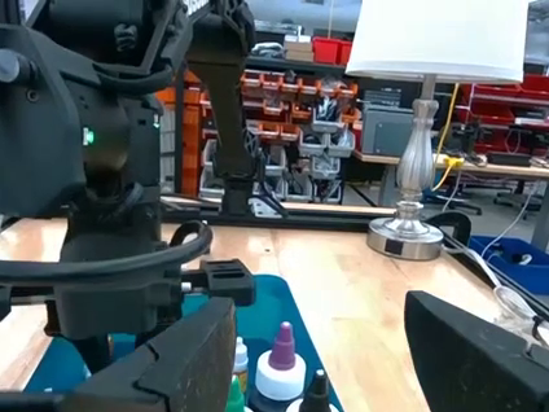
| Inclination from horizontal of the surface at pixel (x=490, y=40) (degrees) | 72 |
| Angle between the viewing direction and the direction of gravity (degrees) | 75 |
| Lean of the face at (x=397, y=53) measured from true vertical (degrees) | 15 |
